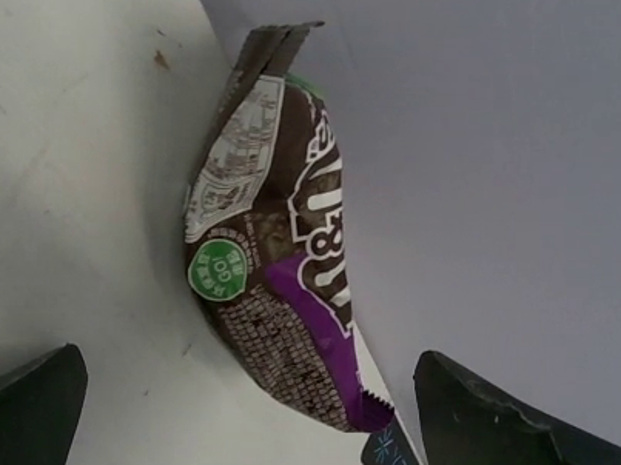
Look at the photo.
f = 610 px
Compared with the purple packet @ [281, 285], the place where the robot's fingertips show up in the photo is lower.
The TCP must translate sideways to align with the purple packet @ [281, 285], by 0.9 centimeters right.
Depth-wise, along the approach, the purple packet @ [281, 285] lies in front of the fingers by 1.9 centimeters.
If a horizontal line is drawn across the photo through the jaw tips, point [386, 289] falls above it.
